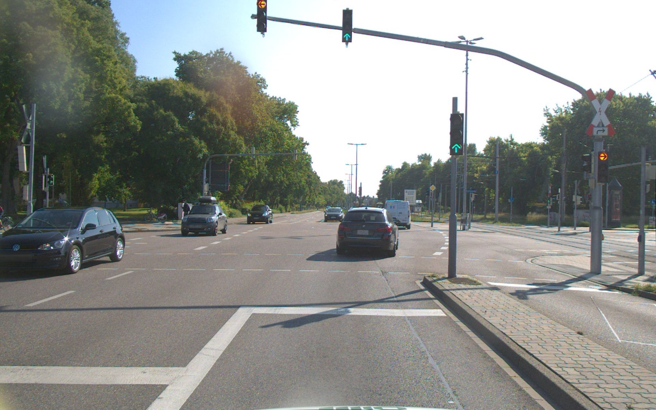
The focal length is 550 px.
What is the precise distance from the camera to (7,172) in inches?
1632

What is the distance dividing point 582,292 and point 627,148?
75.8 meters

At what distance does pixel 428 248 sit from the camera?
20.6 metres

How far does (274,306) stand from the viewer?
8322 millimetres

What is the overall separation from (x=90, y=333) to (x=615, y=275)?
12772 millimetres

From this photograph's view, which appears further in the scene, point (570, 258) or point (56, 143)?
point (56, 143)

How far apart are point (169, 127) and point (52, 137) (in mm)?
8979

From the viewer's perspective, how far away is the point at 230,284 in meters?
10.6

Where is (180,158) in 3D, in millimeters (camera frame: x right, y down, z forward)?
(-12232, -3282, 44135)

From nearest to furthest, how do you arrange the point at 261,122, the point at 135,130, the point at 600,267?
the point at 600,267 < the point at 135,130 < the point at 261,122

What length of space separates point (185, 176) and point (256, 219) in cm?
707

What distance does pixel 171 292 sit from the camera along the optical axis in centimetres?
954

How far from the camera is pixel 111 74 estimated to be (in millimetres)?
41116

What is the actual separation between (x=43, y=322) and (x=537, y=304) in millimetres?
7094

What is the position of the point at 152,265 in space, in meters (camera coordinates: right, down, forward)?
(-4.53, 1.53, 13.85)

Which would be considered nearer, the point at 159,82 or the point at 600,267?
the point at 600,267

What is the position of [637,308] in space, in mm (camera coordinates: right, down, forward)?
(5012, 1685, 9106)

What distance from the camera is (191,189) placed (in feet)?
162

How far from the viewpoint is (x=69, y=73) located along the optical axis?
36.2 meters

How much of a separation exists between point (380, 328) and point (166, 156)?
128 ft

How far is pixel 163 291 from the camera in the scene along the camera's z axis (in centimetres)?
978

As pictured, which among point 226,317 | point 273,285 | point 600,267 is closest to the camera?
point 226,317
